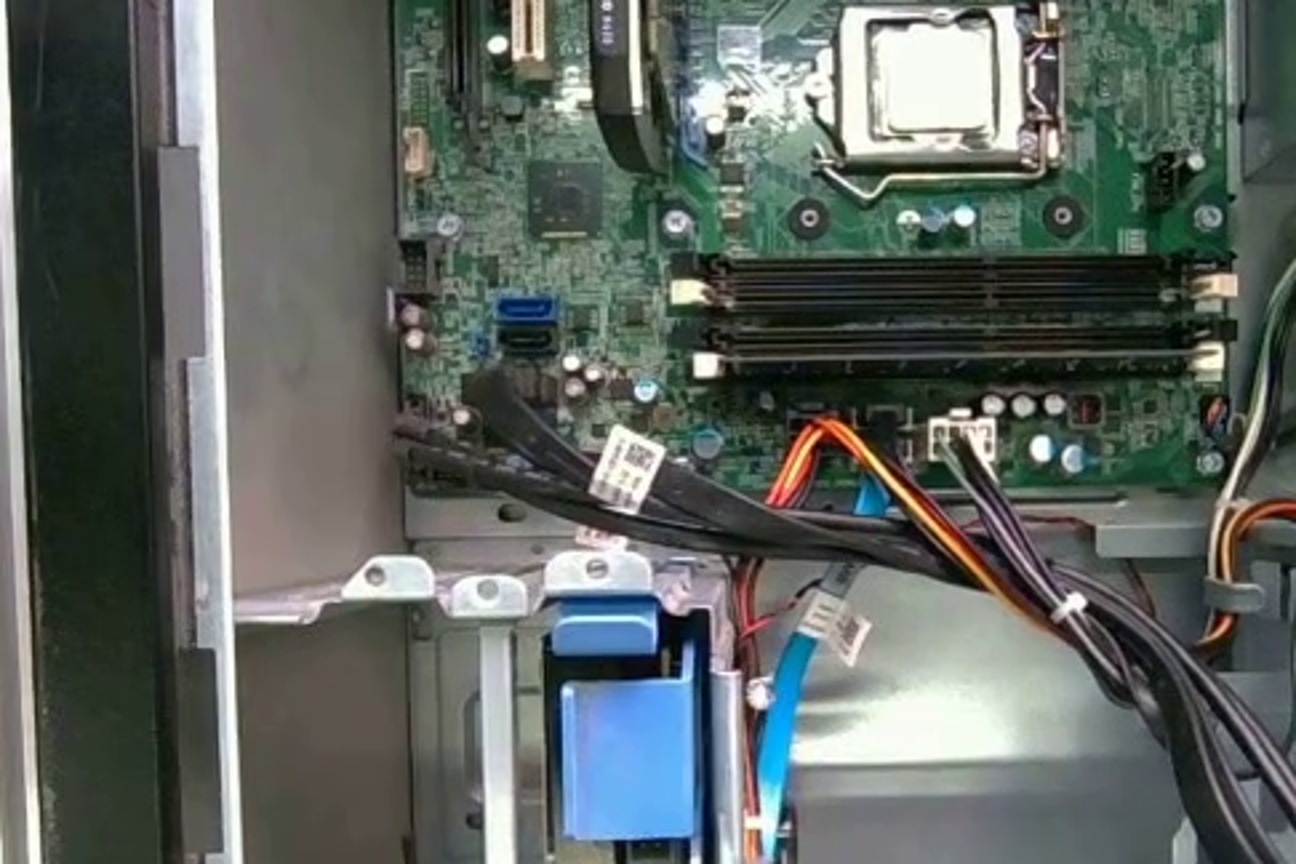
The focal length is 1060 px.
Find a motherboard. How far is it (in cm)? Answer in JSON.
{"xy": [764, 158], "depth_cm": 30.9}
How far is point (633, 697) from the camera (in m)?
0.174
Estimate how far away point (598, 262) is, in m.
0.308
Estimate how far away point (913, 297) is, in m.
0.303
